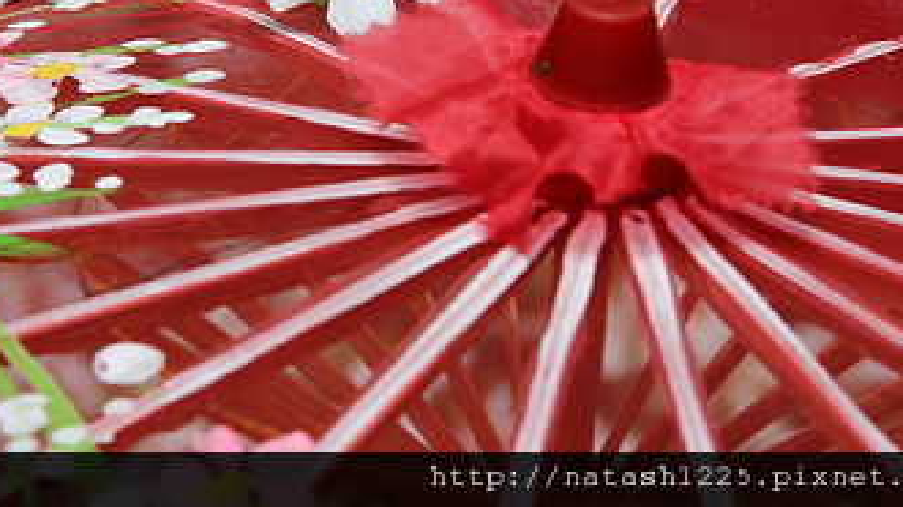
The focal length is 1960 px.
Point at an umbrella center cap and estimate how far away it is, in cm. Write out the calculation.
Location: (604, 50)
Edges: (533, 83), (658, 25)
Span in the image = sqrt((658 - 533)**2 + (83 - 25)**2) = 138 px
Actual span ~ 2.7 cm
Depth = focal length * actual span / span in the image = 1960 * 2.7 / 138 = 38.3 cm
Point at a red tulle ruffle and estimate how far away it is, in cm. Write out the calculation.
Location: (571, 143)
Edges: (353, 72), (811, 164)
Span in the image = sqrt((811 - 353)**2 + (164 - 72)**2) = 467 px
Actual span ~ 9.3 cm
Depth = focal length * actual span / span in the image = 1960 * 9.3 / 467 = 39.0 cm
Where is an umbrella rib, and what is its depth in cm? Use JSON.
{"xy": [178, 156], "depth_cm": 39.9}
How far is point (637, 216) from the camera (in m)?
0.38
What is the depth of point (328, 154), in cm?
39.8
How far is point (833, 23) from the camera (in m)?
0.47
